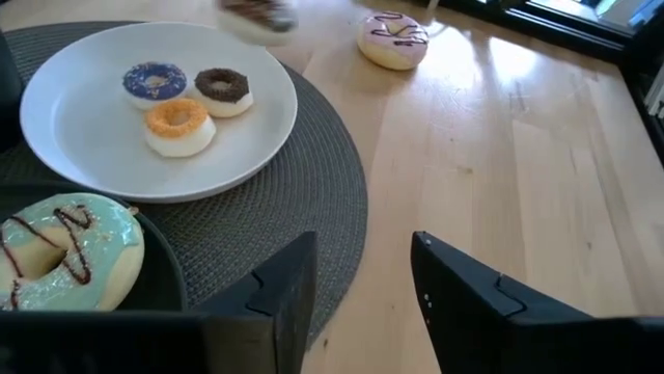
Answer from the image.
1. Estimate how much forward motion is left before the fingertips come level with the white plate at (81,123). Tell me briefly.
Approximately 16 cm.
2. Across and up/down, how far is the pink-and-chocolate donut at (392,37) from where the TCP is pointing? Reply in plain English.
5 cm to the right and 9 cm up, then it's aligned.
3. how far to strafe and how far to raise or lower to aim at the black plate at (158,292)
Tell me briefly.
Translate 11 cm to the left and 6 cm down.
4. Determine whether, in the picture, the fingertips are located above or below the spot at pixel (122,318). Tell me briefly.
The fingertips appear above the spot at pixel (122,318) in the picture.
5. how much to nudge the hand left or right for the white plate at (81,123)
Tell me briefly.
Estimate: 20 cm to the left.
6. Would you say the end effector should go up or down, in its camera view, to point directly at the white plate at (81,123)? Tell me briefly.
Move up in the image.
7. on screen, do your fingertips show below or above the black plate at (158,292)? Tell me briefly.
In the 2D image, the fingertips are above the black plate at (158,292).
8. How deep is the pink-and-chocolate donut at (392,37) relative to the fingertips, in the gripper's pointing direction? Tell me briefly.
Still 32 cm.
